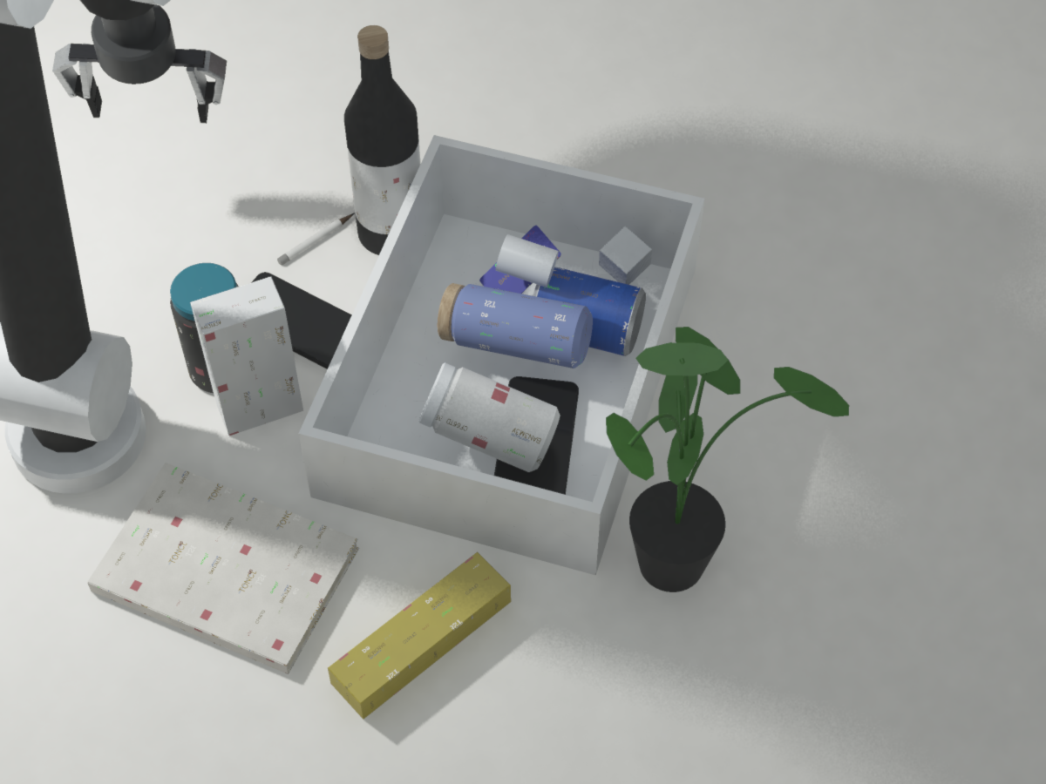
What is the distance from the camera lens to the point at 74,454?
179.4 cm

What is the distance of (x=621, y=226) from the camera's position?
1.933 m

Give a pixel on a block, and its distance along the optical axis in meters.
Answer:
[625, 256], 1.869 meters

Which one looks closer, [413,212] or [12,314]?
[12,314]

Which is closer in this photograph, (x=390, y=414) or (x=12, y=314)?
(x=12, y=314)

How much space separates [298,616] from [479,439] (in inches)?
9.68

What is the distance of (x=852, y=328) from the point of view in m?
1.925

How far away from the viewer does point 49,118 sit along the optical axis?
5.008 ft

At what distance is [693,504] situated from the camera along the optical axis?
5.598 ft

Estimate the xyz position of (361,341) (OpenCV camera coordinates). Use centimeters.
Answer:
(-16.4, -5.1, 180.5)

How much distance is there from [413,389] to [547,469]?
0.175 meters

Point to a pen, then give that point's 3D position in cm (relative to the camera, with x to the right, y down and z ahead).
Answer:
(313,239), at (-23.3, -16.9, 198.2)

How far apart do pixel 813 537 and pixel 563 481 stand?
256mm

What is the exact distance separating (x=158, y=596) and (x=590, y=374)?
503 mm

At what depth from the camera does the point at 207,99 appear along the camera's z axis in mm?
1818

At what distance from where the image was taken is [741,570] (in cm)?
176.0

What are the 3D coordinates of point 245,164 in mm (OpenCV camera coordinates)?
(-320, -263, 2056)

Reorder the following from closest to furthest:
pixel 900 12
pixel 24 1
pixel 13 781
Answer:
pixel 24 1, pixel 13 781, pixel 900 12

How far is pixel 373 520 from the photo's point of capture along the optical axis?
1.792m
